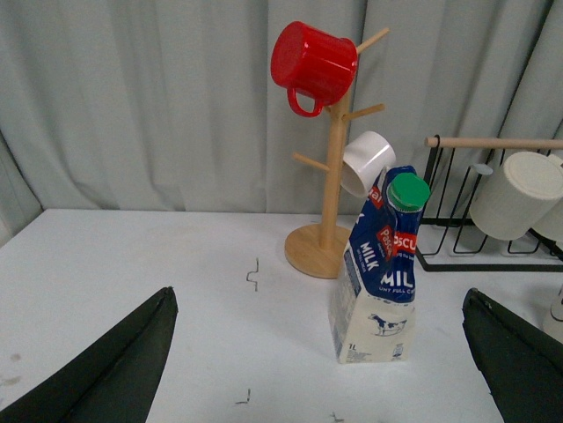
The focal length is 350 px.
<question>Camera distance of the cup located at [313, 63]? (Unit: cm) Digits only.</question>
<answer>34.9</answer>
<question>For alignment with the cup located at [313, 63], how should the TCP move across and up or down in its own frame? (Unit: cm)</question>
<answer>2.4 to the right, 2.7 up</answer>
